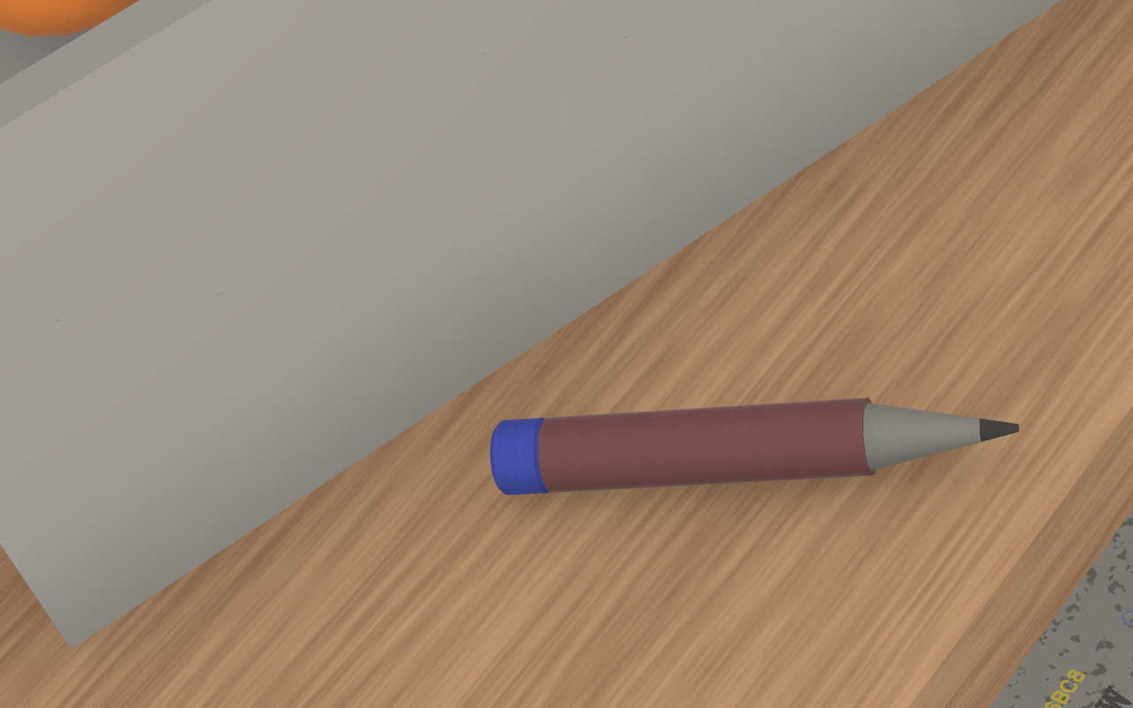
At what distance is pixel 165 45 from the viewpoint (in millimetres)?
485

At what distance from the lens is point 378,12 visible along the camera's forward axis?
19.94 inches

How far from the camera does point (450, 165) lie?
1.758 ft

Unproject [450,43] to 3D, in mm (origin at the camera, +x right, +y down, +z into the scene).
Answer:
(-23, -60, 519)

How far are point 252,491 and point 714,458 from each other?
0.327ft

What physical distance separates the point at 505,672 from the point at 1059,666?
1.139 metres

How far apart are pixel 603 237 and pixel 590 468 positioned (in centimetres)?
6.0

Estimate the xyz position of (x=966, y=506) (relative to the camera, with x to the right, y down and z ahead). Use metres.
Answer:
(0.077, 0.029, 0.515)

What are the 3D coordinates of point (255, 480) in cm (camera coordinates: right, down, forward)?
(-6.4, 2.6, 55.4)

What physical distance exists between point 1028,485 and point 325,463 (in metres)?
0.148

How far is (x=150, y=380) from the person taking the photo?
1.723 feet

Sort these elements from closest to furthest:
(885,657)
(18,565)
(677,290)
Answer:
1. (885,657)
2. (18,565)
3. (677,290)

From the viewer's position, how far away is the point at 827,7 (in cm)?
56.7

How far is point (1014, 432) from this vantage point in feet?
1.686

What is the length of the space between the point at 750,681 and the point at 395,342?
0.109 meters

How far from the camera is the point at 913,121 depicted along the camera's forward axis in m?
0.591

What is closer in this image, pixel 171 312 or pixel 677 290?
pixel 171 312

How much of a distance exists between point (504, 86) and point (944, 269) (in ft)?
0.332

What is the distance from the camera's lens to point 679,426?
528 millimetres

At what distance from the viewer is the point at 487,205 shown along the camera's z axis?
547mm

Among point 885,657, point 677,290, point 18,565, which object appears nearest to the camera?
point 885,657

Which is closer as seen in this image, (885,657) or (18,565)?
(885,657)

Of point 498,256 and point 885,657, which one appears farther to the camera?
point 498,256
